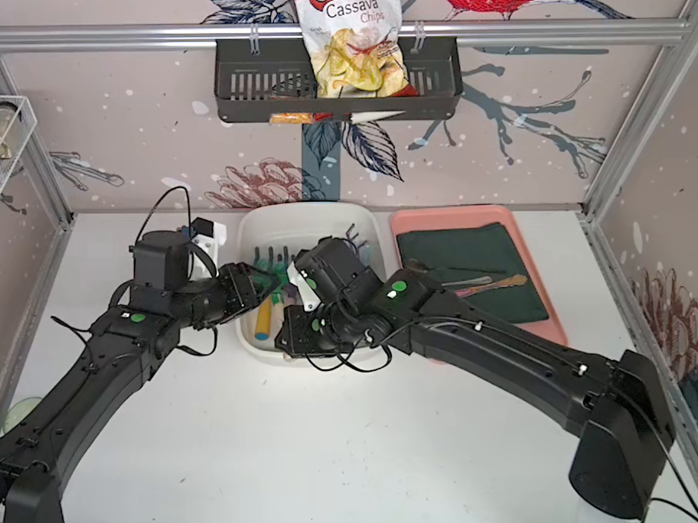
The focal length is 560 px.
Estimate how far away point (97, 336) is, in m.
0.594
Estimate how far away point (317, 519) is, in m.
0.826
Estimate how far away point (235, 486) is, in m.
0.858
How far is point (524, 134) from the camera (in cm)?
116.6
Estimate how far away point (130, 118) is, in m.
1.104
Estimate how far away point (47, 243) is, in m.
1.248
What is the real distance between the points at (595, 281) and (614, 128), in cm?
31.7
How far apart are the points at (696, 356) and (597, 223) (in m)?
0.396
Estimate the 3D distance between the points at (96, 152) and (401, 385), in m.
0.783
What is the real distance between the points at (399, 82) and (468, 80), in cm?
23.9
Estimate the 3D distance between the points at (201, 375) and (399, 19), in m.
0.677
